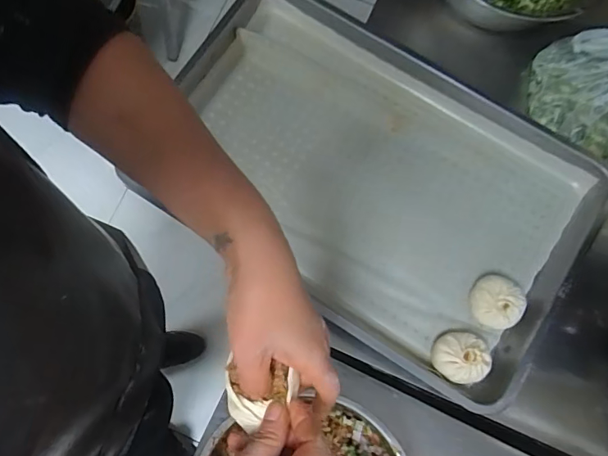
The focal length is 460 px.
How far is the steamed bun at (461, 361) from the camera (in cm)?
59.1
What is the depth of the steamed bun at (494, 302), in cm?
60.8
